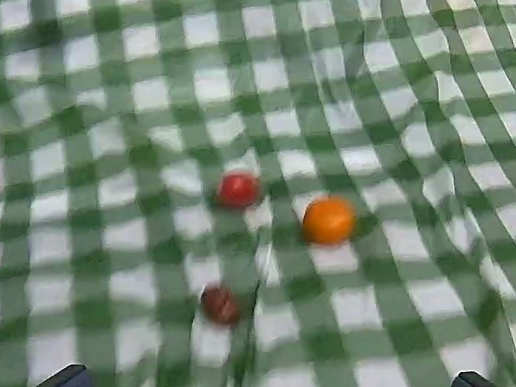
Which object has less sideways clearance from the picture's right border, the red fruit at [238, 192] or the small orange fruit at [330, 218]?
Options: the small orange fruit | the red fruit
the small orange fruit
If every pixel's y is replaced by the image height minus y, which side of the red fruit at [238, 192] does the small orange fruit at [330, 218] land on, right or left?
Options: left | right
right
